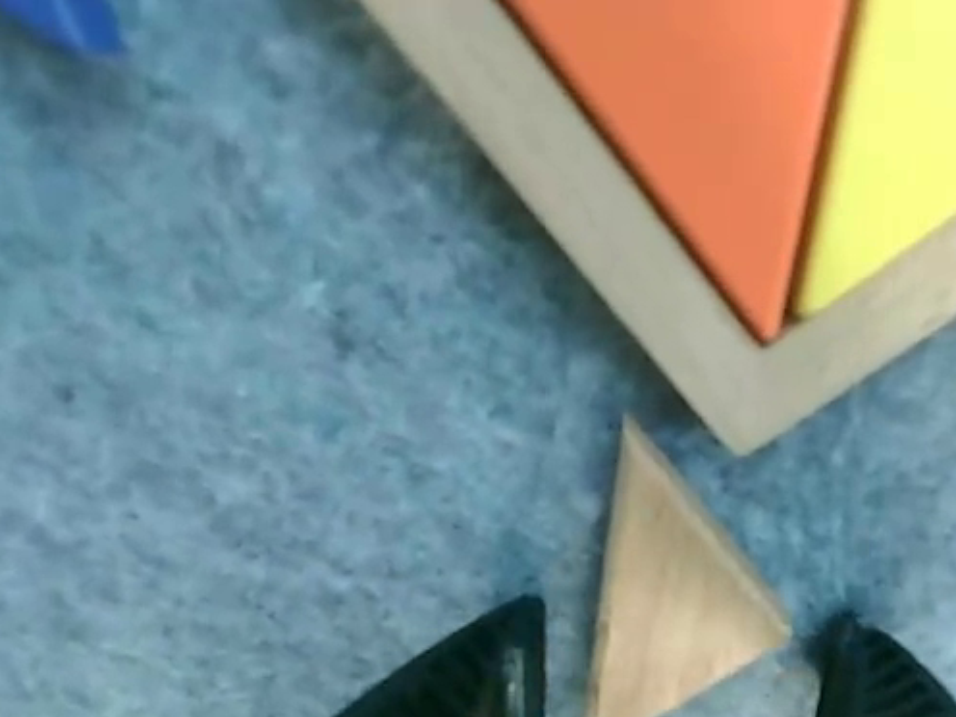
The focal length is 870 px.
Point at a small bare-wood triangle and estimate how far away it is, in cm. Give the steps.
Pixel: (673, 588)
Edge pixels: (599, 588), (781, 610)
Span in the image = √((781 - 599)² + (610 - 588)²) = 183 px
Actual span ≈ 2.3 cm
Depth = focal length × actual span / span in the image = 870 × 2.3 / 183 = 10.9 cm
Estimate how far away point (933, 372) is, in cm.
10.0
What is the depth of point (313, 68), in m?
0.089
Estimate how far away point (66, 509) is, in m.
0.110
